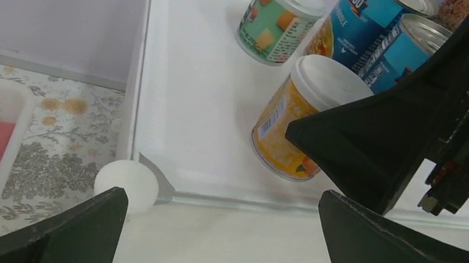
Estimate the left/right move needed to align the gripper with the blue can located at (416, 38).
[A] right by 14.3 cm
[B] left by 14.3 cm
[A] right by 14.3 cm
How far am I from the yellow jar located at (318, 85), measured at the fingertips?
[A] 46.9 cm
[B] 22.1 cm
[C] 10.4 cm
[C] 10.4 cm
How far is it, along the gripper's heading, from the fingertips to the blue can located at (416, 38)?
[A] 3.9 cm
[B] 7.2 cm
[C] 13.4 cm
[C] 13.4 cm
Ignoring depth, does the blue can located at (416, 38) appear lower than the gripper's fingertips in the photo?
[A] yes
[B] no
[B] no
